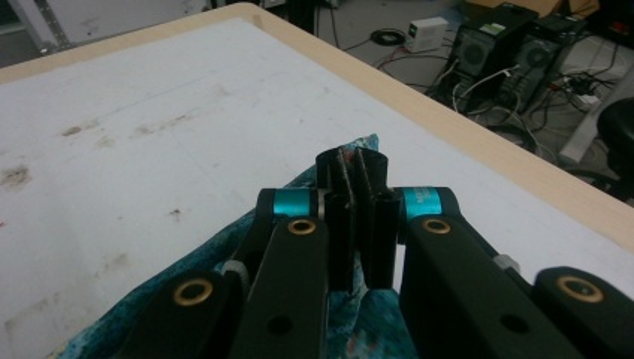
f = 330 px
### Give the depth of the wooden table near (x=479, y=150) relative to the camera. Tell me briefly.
The wooden table near (x=479, y=150) has a depth from the camera of 13.6 inches.

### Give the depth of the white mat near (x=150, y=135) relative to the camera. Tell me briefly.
The white mat near (x=150, y=135) has a depth from the camera of 12.9 inches.

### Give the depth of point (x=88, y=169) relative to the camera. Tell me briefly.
Point (x=88, y=169) has a depth from the camera of 11.6 inches.

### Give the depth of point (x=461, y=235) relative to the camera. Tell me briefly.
Point (x=461, y=235) has a depth from the camera of 2.8 inches.

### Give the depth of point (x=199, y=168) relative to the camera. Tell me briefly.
Point (x=199, y=168) has a depth from the camera of 11.8 inches.

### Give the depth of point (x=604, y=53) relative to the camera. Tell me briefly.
Point (x=604, y=53) has a depth from the camera of 70.7 inches.

